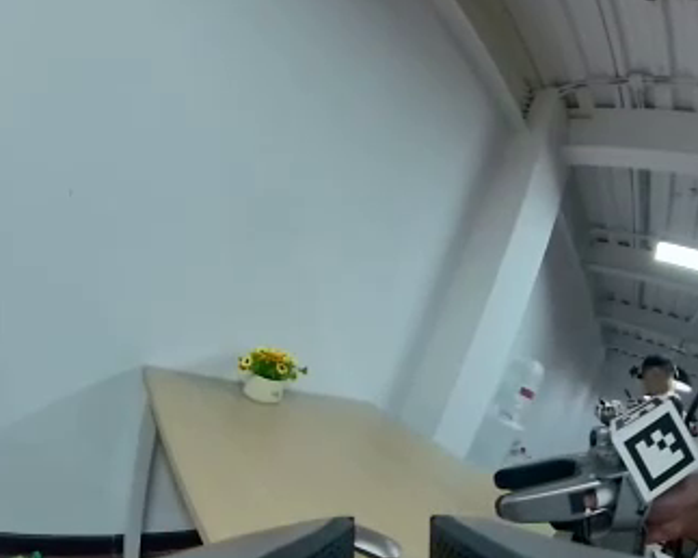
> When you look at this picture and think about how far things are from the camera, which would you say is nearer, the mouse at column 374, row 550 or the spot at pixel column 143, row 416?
mouse at column 374, row 550
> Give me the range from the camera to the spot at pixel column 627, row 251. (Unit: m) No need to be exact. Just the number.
2.9
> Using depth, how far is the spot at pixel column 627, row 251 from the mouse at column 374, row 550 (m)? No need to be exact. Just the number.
4.0
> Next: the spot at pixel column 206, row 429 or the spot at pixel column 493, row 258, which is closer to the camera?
spot at pixel column 206, row 429
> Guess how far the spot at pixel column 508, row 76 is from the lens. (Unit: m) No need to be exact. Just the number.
1.7
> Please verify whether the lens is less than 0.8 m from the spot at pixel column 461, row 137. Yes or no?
no
